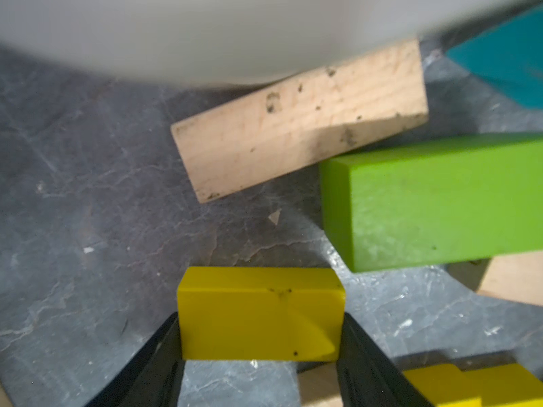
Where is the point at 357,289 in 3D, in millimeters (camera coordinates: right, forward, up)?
(35, 98, -33)

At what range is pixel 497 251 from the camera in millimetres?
64

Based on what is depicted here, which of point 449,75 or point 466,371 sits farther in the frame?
point 466,371

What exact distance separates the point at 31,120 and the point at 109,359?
0.10 m

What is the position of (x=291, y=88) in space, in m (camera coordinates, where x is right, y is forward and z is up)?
(0.005, 0.065, 0.031)

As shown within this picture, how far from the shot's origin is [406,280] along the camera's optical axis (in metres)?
0.10

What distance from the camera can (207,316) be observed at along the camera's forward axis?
8.4cm

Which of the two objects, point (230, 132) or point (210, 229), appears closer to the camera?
point (230, 132)

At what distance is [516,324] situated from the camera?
10.7cm

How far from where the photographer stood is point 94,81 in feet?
0.24

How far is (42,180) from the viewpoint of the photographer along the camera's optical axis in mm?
78

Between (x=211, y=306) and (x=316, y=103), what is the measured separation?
73 mm

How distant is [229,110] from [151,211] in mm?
47

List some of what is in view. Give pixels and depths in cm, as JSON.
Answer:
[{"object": "yellow block", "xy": [257, 310], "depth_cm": 8.4}, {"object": "green block", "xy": [451, 200], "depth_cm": 6.1}]

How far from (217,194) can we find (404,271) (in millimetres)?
81

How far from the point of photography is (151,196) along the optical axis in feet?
0.27

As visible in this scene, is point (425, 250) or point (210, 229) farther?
point (210, 229)

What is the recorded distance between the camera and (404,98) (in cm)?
6.8
